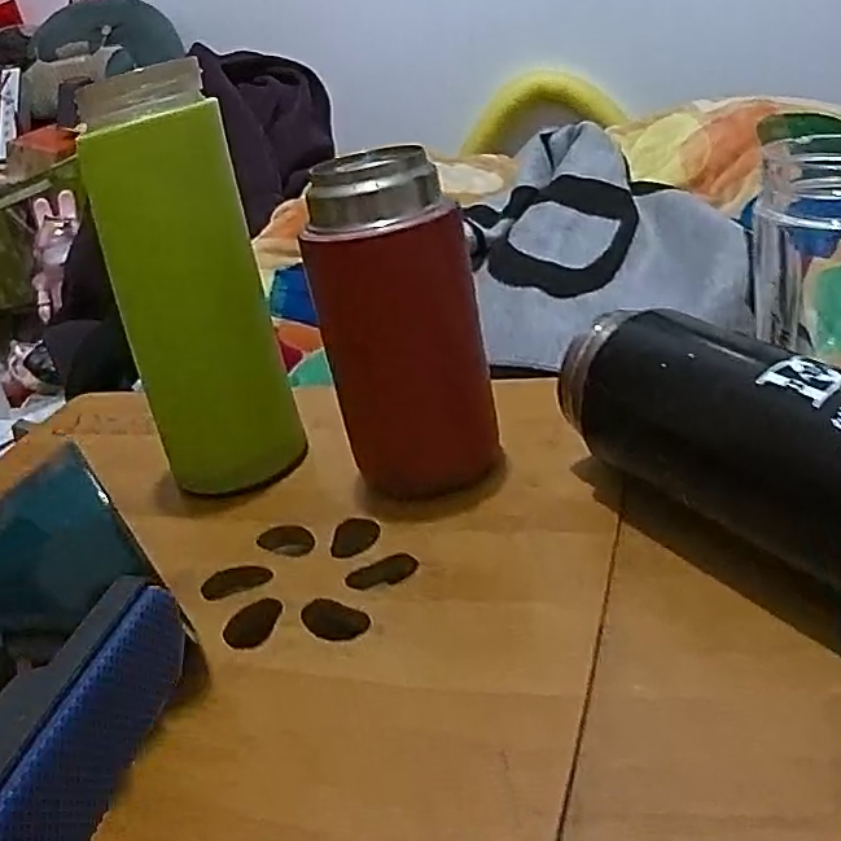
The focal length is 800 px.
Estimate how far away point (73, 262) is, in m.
1.066
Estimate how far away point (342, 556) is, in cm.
28.4
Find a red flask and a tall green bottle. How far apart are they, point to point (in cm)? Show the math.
Red flask: at (406, 333), depth ≈ 28.4 cm
Tall green bottle: at (184, 293), depth ≈ 30.2 cm
Difference in the image plane ≈ 9.5 cm
Depth difference = 30.2 - 28.4 = 1.8 cm
Distance = √(difference in the image plane² + depth difference²) = √(9.5² + 1.8²) = 9.7 cm
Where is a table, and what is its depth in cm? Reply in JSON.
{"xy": [399, 801], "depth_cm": 18.2}
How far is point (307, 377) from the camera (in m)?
0.638
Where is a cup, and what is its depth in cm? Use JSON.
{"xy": [31, 542], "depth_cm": 18.9}
